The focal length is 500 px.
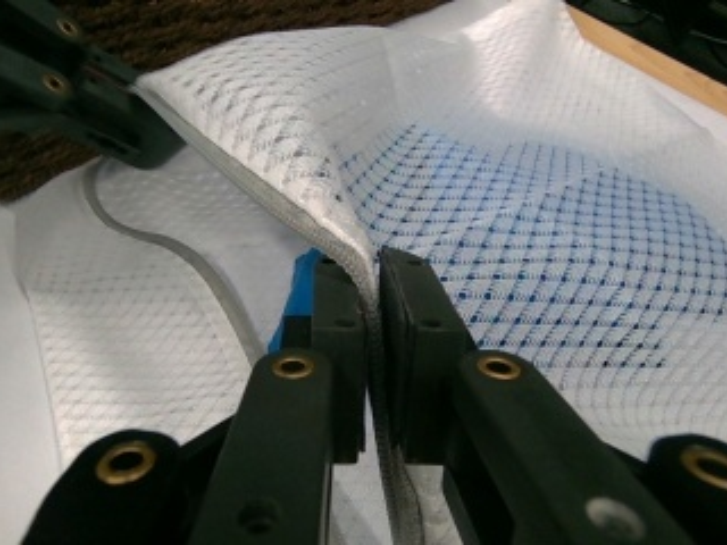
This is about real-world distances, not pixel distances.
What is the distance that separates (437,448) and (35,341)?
196 mm

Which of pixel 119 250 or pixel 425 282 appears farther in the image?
pixel 119 250

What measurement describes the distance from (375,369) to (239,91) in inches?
2.90

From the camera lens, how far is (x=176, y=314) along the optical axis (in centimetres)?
21.7

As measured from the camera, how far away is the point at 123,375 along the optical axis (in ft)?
0.652

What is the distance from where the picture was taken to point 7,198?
24.0 cm

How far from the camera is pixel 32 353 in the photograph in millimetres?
199

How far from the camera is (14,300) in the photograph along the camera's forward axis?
212mm

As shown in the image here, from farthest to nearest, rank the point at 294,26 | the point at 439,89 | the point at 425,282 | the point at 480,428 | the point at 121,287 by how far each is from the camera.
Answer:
the point at 294,26
the point at 439,89
the point at 121,287
the point at 425,282
the point at 480,428

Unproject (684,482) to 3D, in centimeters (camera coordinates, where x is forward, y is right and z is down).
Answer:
(5.6, 3.4, 2.3)

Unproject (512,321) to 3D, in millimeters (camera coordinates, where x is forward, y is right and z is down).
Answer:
(186, 54, 18)

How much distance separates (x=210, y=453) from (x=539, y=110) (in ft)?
0.874

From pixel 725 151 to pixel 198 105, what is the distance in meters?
0.318

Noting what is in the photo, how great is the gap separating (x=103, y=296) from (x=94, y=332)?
0.061 feet

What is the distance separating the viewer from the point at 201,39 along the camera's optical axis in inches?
10.12

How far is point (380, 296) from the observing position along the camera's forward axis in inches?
3.84

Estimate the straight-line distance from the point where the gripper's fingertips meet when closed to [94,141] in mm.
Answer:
105

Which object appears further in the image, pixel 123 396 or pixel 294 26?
pixel 294 26

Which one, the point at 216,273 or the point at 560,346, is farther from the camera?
the point at 216,273

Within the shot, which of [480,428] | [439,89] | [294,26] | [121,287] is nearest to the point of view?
[480,428]

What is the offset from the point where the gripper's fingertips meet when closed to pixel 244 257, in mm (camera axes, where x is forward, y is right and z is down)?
(124, -58, -14)

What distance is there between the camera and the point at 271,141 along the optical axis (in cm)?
10.7

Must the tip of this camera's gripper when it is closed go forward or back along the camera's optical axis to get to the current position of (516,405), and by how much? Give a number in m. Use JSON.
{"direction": "back", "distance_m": 0.049}

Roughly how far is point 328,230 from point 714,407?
0.179 metres

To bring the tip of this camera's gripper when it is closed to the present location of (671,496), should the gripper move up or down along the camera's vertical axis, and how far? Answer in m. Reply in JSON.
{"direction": "down", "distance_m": 0.018}

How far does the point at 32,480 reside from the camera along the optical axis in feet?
0.573

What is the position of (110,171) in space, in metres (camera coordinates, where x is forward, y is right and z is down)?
(0.251, -0.134, -0.054)
